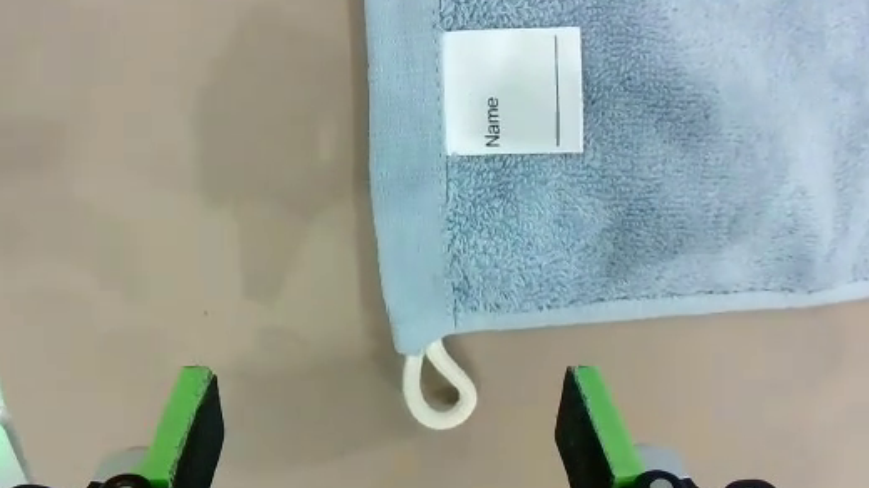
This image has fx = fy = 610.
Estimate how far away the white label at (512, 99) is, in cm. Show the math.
Physical size ≈ 3.2 cm
Edge pixels: (510, 28), (514, 154)
Size in pixels = √((514 − 510)² + (154 − 28)²) = 126 px
Depth = focal length × physical size ÷ size in pixels = 610 × 3.2 ÷ 126 = 15.5 cm
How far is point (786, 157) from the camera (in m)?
0.151
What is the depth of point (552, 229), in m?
0.159
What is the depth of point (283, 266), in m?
0.164
